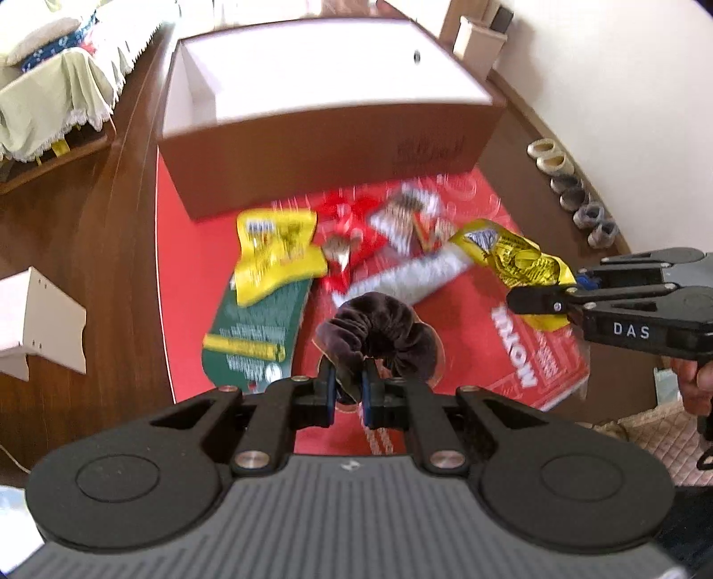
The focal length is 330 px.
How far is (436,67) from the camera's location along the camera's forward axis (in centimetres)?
37.7

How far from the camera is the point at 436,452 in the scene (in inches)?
2.44

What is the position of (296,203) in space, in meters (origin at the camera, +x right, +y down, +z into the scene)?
(-0.058, -0.086, 0.344)

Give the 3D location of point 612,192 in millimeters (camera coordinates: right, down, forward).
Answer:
(1370, -480, 1292)

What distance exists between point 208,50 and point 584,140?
1.855 meters

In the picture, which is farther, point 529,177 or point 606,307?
point 529,177

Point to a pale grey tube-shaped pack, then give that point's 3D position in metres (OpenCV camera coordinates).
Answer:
(415, 276), at (0.058, -0.007, 0.298)

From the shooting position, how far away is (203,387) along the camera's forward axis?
255 mm

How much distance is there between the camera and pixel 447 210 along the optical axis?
0.363 metres

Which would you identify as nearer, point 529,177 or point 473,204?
point 473,204

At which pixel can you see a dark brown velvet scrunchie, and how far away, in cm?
(379, 330), 16.2 cm

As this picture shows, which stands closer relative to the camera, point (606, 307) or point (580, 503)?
point (580, 503)

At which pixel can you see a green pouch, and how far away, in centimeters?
(254, 334), 25.5 centimeters

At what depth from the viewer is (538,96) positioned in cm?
155.1

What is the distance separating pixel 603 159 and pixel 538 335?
5.454 feet

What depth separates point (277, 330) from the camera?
9.79 inches

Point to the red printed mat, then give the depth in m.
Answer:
[483,349], 0.295 m

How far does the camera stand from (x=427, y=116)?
0.283 m

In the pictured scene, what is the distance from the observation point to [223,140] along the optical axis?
242mm

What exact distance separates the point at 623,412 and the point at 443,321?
1.367 metres

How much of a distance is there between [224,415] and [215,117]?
17.36 inches
